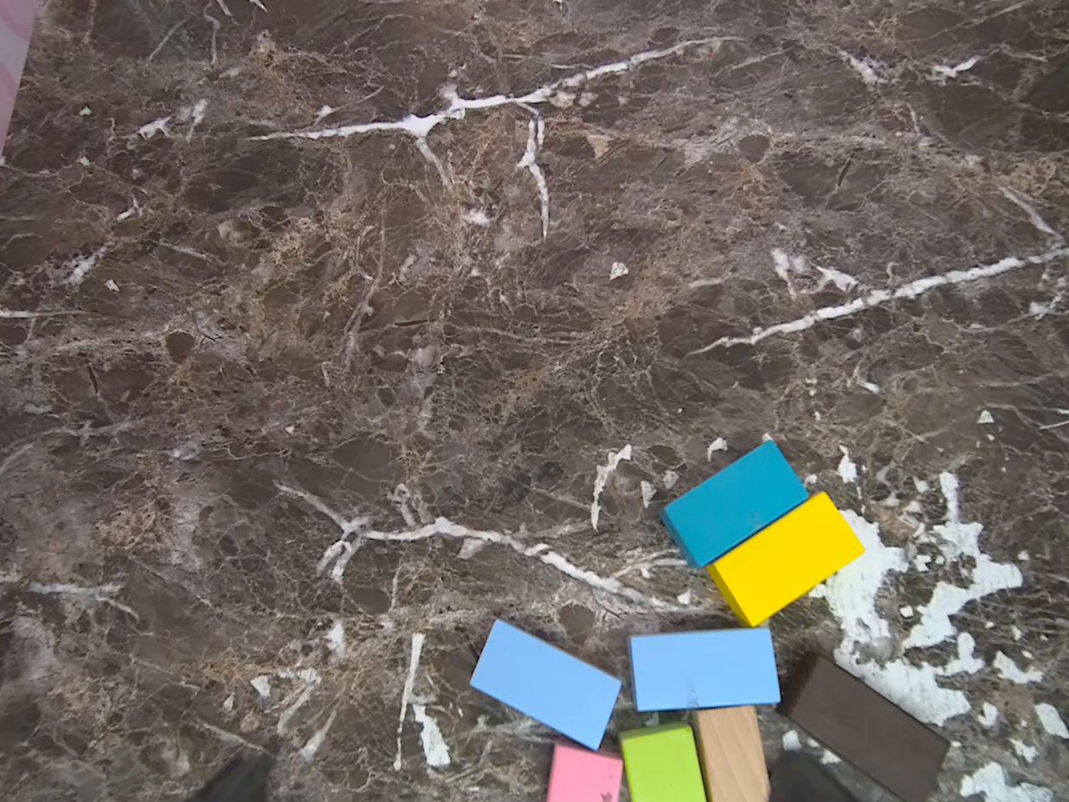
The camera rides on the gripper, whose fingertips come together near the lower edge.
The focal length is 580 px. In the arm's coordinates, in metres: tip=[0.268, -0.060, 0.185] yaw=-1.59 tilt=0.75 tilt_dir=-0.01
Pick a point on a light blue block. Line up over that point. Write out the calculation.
Light blue block: pixel (528, 674)
Spot straight below the gripper: (523, 695)
Error right in the image ≈ 0.003 m
Error up in the image ≈ 0.008 m
Image right, in the arm's axes = (cos(yaw), sin(yaw)) = (cos(-1.59), sin(-1.59)) = (-0.019, -1.000)
Image up, in the arm's axes = (-sin(yaw), cos(yaw)) = (1.000, -0.019)
Move = error right · image right + error up · image up = 0.003 · (-0.019, -1.000) + 0.008 · (1.000, -0.019) = (0.008, -0.003) m
New position = tip + move = (0.268, -0.060) + (0.008, -0.003) = (0.276, -0.063) m
Distance to move = √(0.008² + (-0.003)²) = 0.009 m
Already lined up (within 0.02 m)? 0.009 < 0.02, so yes
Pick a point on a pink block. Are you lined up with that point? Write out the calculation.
Pink block: pixel (585, 778)
Spot straight below the gripper: (523, 695)
Error right in the image ≈ 0.026 m
Error up in the image ≈ -0.031 m
Image right, in the arm's axes = (cos(yaw), sin(yaw)) = (cos(-1.59), sin(-1.59)) = (-0.019, -1.000)
Image up, in the arm's axes = (-sin(yaw), cos(yaw)) = (1.000, -0.019)
Move = error right · image right + error up · image up = 0.026 · (-0.019, -1.000) + (-0.031) · (1.000, -0.019) = (-0.031, -0.025) m
New position = tip + move = (0.268, -0.060) + (-0.031, -0.025) = (0.237, -0.085) m
Distance to move = √((-0.031)² + (-0.025)²) = 0.040 m
Lined up (within 0.02 m)? 0.040 ≥ 0.02, so no
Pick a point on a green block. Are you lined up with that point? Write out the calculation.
Green block: pixel (659, 750)
Spot straight below the gripper: (523, 695)
Error right in the image ≈ 0.057 m
Error up in the image ≈ -0.020 m
Image right, in the arm's axes = (cos(yaw), sin(yaw)) = (cos(-1.59), sin(-1.59)) = (-0.019, -1.000)
Image up, in the arm's axes = (-sin(yaw), cos(yaw)) = (1.000, -0.019)
Move = error right · image right + error up · image up = 0.057 · (-0.019, -1.000) + (-0.020) · (1.000, -0.019) = (-0.021, -0.057) m
New position = tip + move = (0.268, -0.060) + (-0.021, -0.057) = (0.247, -0.117) m
Distance to move = √((-0.021)² + (-0.057)²) = 0.061 m
Lined up (within 0.02 m)? 0.061 ≥ 0.02, so no
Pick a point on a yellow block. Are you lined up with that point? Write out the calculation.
Yellow block: pixel (797, 553)
Spot straight below the gripper: (523, 695)
Error right in the image ≈ 0.122 m
Error up in the image ≈ 0.055 m
Image right, in the arm's axes = (cos(yaw), sin(yaw)) = (cos(-1.59), sin(-1.59)) = (-0.019, -1.000)
Image up, in the arm's axes = (-sin(yaw), cos(yaw)) = (1.000, -0.019)
Move = error right · image right + error up · image up = 0.122 · (-0.019, -1.000) + 0.055 · (1.000, -0.019) = (0.053, -0.123) m
New position = tip + move = (0.268, -0.060) + (0.053, -0.123) = (0.321, -0.183) m
Distance to move = √(0.053² + (-0.123)²) = 0.134 m
Lined up (within 0.02 m)? 0.134 ≥ 0.02, so no
